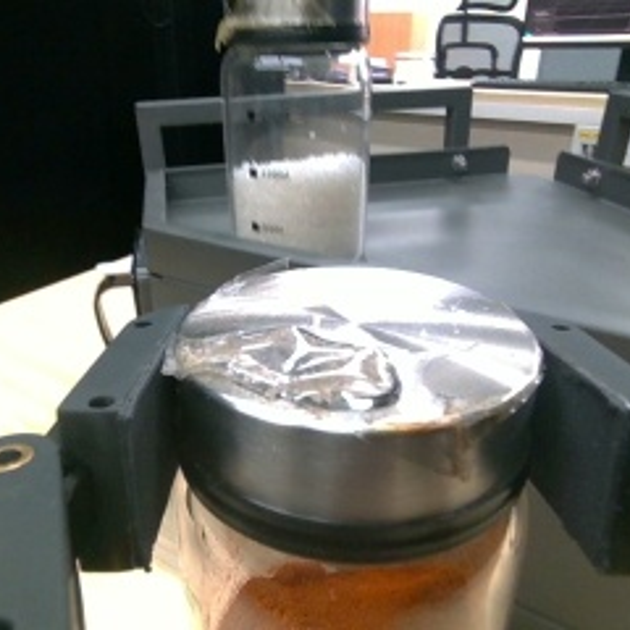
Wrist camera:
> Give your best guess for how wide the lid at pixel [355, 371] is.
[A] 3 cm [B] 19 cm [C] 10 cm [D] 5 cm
[D] 5 cm
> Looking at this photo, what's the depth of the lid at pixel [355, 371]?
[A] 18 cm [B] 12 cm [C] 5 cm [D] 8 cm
[D] 8 cm
